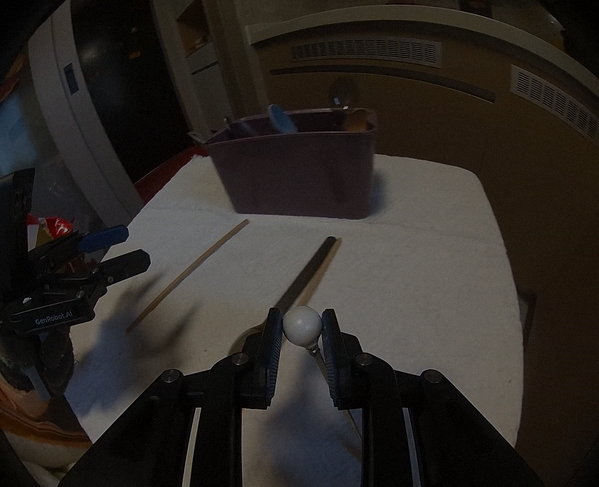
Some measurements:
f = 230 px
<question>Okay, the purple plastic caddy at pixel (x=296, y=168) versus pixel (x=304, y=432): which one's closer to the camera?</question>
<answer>Pixel (x=304, y=432)</answer>
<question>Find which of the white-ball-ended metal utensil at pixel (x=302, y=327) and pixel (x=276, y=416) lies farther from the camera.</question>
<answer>Pixel (x=276, y=416)</answer>
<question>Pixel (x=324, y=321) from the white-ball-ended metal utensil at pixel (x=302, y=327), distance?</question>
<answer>1.1cm</answer>
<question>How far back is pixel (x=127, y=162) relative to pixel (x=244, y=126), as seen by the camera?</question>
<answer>140.4cm</answer>
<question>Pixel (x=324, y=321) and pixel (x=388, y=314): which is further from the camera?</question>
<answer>Pixel (x=388, y=314)</answer>
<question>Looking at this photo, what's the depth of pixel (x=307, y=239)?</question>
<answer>24.7cm</answer>
